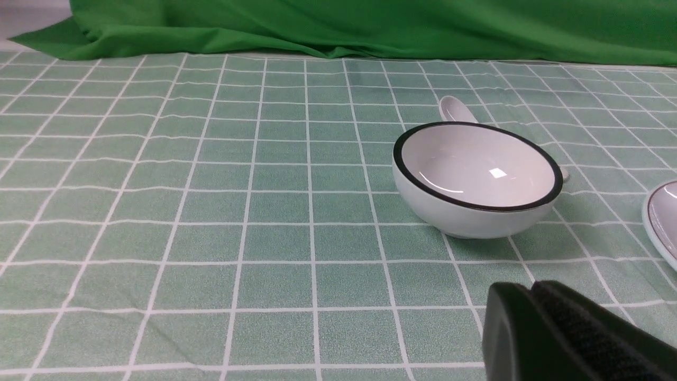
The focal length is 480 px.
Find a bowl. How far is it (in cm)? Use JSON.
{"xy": [480, 180], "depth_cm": 36.1}
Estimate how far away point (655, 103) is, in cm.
56.2
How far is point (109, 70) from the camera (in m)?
0.54
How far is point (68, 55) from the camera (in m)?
0.55
